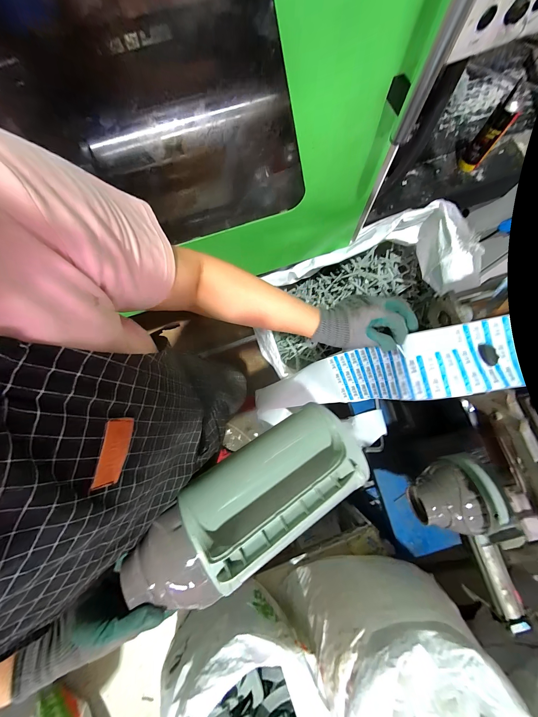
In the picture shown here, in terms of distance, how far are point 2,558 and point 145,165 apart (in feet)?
2.960

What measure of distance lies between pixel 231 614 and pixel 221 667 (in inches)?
4.03

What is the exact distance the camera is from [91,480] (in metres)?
0.191

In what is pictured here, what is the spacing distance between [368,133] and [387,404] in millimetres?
741

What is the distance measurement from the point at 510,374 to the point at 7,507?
0.575 meters

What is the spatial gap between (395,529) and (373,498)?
1.767 feet

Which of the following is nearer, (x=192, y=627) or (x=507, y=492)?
(x=507, y=492)

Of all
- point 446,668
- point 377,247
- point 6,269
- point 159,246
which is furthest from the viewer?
point 377,247

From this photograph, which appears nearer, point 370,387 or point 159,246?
point 159,246

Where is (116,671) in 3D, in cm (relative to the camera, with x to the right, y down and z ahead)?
(-46.8, 96.2, 78.5)

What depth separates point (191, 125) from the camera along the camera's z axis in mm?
653

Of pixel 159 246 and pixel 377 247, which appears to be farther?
pixel 377 247

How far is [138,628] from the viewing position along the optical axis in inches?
11.88

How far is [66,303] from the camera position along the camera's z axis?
6.39 inches

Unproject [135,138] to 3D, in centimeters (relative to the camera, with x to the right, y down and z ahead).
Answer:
(-34.4, -56.8, 65.9)

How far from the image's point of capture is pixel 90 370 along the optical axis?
0.574 feet

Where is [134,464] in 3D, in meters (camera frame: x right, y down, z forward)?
(-0.122, 0.095, 0.231)

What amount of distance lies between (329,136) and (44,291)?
0.786 m

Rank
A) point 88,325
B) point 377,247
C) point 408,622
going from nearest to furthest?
point 88,325, point 408,622, point 377,247

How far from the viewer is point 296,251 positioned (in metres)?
0.730

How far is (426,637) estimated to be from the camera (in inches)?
18.78

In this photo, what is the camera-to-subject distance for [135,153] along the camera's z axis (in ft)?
2.275

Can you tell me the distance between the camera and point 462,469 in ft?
1.827
